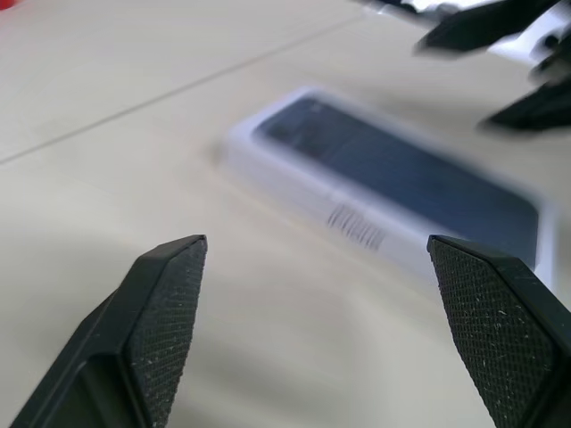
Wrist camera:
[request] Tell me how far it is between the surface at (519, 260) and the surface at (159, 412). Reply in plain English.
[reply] Straight-line distance, the surface at (519, 260) to the surface at (159, 412): 8.0 centimetres.
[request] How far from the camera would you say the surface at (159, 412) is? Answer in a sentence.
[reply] From the lens, the surface at (159, 412) is about 6.6 centimetres away.
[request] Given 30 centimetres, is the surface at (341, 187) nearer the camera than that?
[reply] yes
